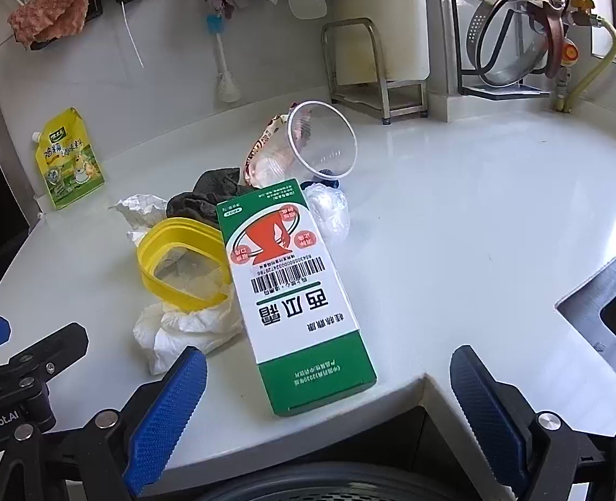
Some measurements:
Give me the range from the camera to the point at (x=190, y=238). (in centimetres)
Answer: Its depth is about 22.4 cm.
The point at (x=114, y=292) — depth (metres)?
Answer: It's roughly 0.259 m from the lens.
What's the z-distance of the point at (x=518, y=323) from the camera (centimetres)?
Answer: Close to 15.8 cm.
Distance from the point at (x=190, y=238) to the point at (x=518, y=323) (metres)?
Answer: Around 0.221 m.
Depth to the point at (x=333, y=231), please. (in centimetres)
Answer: Approximately 21.5 cm.
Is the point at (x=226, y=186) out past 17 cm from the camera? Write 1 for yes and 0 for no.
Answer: 1
